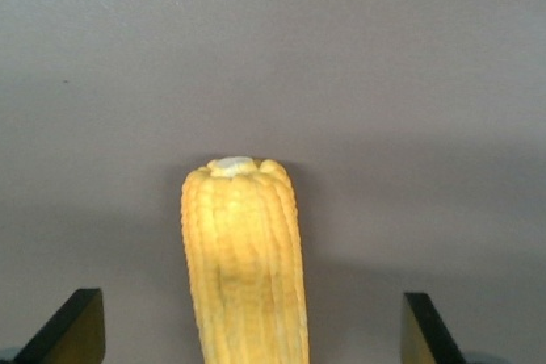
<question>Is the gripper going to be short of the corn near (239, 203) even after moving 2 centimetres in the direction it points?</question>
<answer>yep</answer>
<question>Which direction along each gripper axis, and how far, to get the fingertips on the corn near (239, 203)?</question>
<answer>1.0 centimetres to the left; 2.0 centimetres up; 4.7 centimetres forward</answer>
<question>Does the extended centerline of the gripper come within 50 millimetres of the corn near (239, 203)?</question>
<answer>yep</answer>
